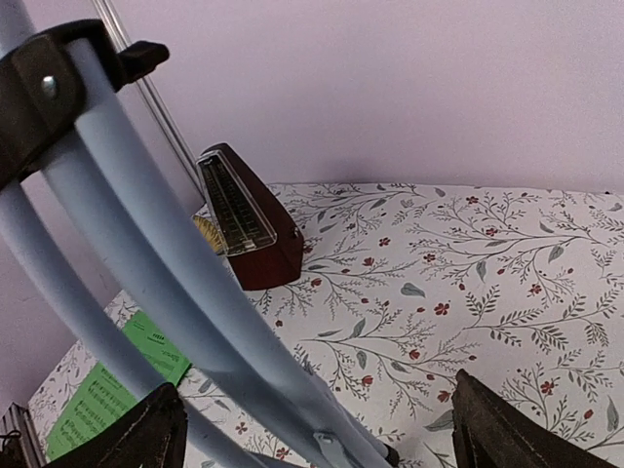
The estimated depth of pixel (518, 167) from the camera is 42 cm.
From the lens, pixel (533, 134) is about 38 cm away.
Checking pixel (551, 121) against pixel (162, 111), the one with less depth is pixel (551, 121).
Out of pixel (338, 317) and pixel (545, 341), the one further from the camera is pixel (338, 317).
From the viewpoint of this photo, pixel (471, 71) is 37 cm away.
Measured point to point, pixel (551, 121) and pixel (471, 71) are 13 cm apart.
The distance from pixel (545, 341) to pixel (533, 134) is 28 cm.
